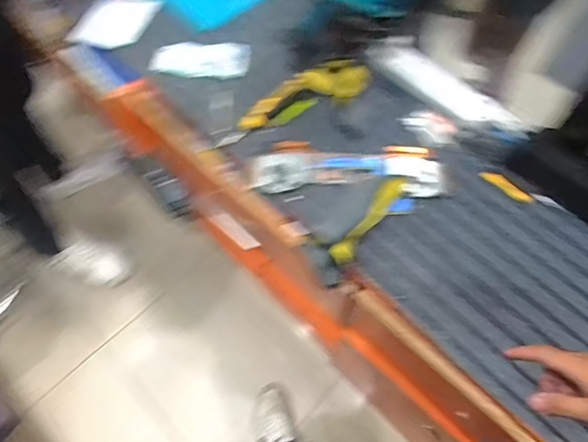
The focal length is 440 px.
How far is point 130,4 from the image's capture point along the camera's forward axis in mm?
1002

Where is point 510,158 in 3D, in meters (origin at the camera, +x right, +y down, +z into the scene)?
(0.390, -0.113, 0.777)

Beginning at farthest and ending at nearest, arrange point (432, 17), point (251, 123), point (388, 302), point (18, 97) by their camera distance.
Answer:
point (432, 17) > point (18, 97) > point (251, 123) > point (388, 302)

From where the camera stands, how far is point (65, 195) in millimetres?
1502

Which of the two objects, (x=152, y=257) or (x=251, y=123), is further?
(x=152, y=257)

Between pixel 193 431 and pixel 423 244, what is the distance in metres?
1.003

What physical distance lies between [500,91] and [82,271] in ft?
4.534

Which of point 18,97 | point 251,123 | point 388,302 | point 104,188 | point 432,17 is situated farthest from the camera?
point 432,17

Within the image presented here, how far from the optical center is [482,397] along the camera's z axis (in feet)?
2.141

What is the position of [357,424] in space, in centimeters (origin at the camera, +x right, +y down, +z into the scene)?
(19.6, 62.2, 136.5)

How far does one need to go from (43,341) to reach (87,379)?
0.193 meters

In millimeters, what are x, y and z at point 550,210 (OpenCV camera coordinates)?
(464, -18, 775)

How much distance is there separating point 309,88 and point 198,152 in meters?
0.256

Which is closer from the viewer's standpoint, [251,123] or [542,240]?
[542,240]

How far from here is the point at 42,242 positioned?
148.1 centimetres

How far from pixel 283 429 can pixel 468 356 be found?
75.5 centimetres

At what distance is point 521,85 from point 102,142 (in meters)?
1.300

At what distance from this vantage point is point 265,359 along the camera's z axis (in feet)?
4.986

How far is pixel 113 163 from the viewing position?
5.064 ft

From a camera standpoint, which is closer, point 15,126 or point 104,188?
point 15,126

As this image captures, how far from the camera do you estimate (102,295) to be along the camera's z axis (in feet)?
5.084

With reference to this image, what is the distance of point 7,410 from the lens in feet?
4.186

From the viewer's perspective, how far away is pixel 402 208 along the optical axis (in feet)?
2.530
